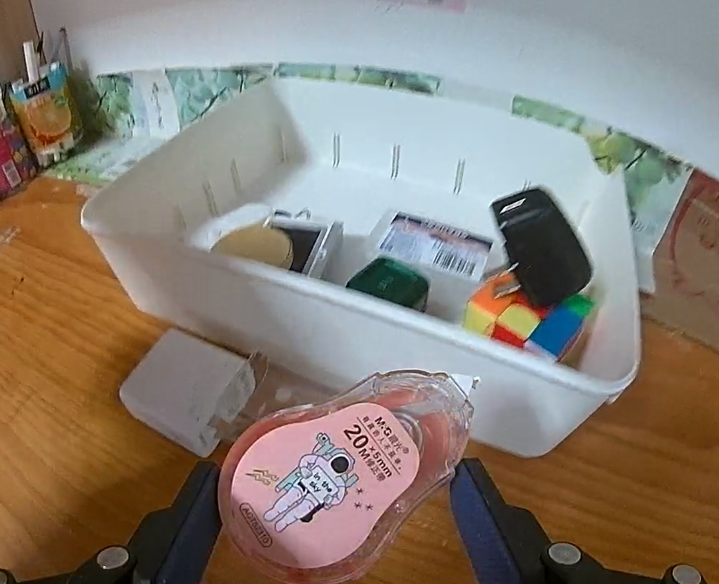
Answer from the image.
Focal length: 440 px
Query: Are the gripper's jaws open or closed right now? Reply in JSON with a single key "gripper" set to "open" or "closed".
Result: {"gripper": "open"}
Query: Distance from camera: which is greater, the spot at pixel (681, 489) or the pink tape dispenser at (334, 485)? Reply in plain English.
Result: It would be the spot at pixel (681, 489).
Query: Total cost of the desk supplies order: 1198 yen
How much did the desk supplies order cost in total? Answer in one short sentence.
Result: The desk supplies order cost 1198 yen in total.
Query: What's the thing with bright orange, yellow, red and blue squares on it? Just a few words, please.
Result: A puzzle cube
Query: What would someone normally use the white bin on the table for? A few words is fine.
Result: Storing small items
